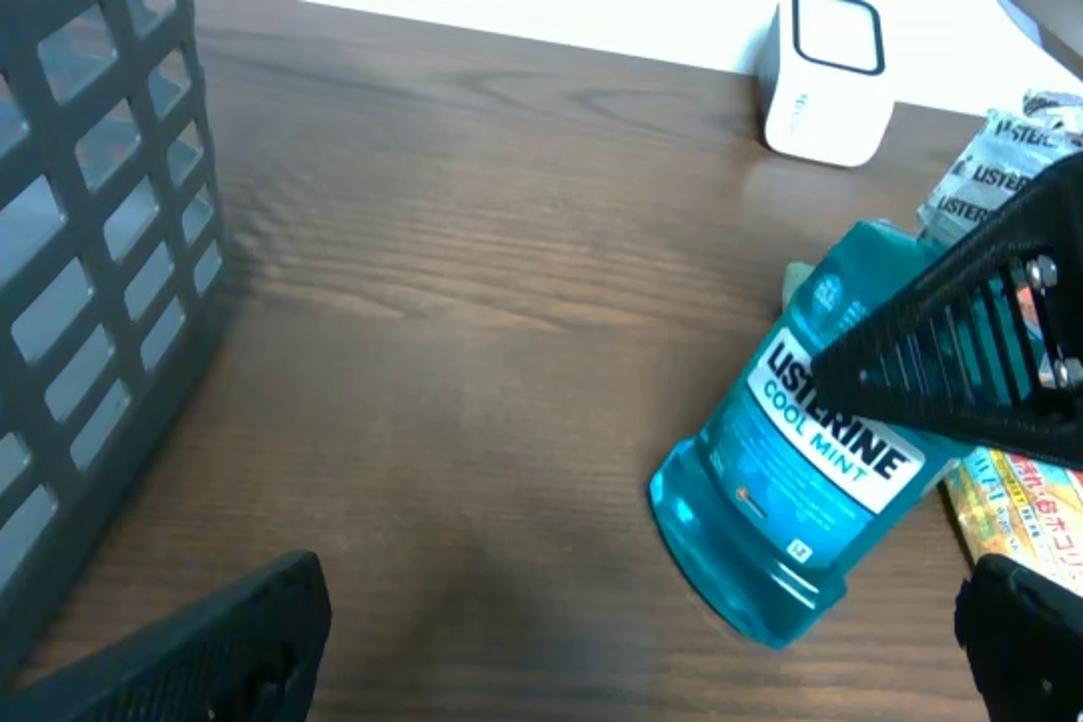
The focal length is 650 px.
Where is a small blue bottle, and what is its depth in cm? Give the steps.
Position in the image: (785, 490)
Opposite edges: (749, 364), (912, 504)
Apparent span = sqrt((912 - 749)^2 + (504 - 364)^2) = 215 px
Physical span: about 6.2 cm
Distance from the camera = focal length * physical span / apparent span = 650 * 6.2 / 215 = 18.7 cm
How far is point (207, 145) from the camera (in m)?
0.218
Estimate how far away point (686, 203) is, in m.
0.419
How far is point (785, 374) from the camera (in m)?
0.190
